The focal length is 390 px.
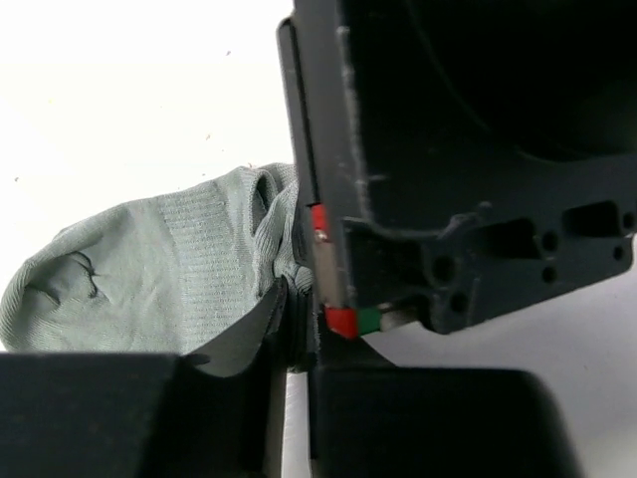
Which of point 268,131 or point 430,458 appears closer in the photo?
point 430,458

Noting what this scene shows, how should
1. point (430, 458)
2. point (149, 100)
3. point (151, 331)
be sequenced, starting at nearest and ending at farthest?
point (430, 458), point (151, 331), point (149, 100)

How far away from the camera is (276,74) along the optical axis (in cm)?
17.5

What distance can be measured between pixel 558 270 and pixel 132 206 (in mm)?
149

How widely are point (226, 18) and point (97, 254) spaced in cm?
12.4

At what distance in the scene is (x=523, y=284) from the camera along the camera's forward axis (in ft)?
0.21

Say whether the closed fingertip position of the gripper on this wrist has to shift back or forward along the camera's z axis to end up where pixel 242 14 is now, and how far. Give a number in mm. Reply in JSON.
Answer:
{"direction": "forward", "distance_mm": 34}

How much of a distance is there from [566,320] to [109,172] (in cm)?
20.1

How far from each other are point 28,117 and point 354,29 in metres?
0.22

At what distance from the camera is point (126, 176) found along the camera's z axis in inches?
7.10

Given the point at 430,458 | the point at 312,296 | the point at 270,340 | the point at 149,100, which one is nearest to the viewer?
the point at 430,458

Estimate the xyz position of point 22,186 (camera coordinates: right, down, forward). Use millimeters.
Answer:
(-146, -27, 191)

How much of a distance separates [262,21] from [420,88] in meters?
0.16

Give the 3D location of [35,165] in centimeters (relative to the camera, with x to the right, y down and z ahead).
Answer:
(-14.0, -3.8, 19.1)

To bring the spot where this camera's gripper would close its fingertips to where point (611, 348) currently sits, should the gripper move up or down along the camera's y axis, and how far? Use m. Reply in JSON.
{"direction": "down", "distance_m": 0.019}

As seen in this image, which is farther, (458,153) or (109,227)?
(109,227)

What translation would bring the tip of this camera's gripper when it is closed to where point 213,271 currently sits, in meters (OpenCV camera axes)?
(-0.035, -0.006, 0.005)

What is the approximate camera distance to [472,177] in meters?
0.05

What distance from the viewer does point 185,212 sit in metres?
0.16

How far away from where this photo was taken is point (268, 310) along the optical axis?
0.354 feet

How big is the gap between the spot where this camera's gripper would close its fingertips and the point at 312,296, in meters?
0.03

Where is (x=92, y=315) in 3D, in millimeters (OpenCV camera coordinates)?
(-92, 30, 157)

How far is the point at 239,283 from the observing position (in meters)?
0.15

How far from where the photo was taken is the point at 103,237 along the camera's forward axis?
159mm

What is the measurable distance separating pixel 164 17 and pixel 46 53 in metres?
0.07

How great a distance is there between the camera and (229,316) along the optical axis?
150 mm
